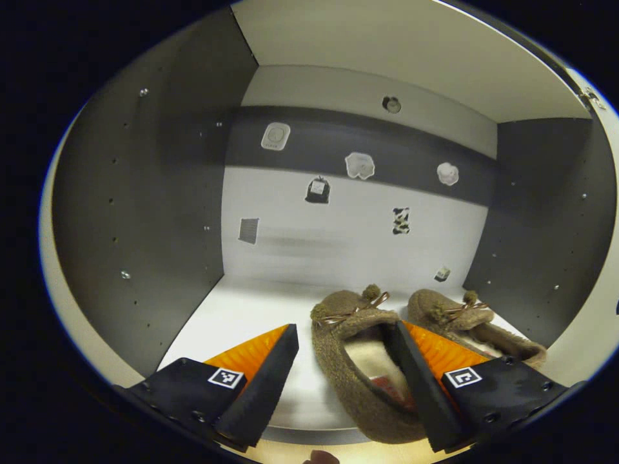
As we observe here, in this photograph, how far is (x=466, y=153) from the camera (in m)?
0.280

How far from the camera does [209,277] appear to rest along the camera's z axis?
0.975 ft

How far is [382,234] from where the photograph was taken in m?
0.343

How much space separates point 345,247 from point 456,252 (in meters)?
0.243

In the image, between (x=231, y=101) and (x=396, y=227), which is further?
(x=396, y=227)

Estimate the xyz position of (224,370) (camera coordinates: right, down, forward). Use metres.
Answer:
(-0.047, 0.077, 0.074)

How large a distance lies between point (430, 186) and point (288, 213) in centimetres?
25.2

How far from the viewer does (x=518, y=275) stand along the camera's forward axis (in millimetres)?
220

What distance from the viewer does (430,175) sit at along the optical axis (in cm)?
30.3

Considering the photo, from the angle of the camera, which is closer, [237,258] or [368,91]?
[368,91]

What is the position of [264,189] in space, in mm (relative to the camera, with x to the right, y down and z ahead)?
(-73, -77, 320)

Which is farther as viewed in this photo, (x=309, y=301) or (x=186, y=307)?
(x=309, y=301)

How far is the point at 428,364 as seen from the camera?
75mm

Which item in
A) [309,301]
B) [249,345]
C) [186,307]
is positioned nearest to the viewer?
[249,345]

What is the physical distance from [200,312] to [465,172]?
518 millimetres

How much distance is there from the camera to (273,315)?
0.265 meters

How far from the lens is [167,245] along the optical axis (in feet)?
0.607

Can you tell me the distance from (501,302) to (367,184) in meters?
0.373

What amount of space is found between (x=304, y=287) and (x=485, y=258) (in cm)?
38.6

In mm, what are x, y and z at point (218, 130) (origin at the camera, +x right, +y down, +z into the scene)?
(-136, -160, 240)

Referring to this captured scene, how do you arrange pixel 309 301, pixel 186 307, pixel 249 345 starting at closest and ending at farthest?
pixel 249 345, pixel 186 307, pixel 309 301

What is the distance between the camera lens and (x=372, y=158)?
0.981 ft

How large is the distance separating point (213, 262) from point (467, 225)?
0.486 metres
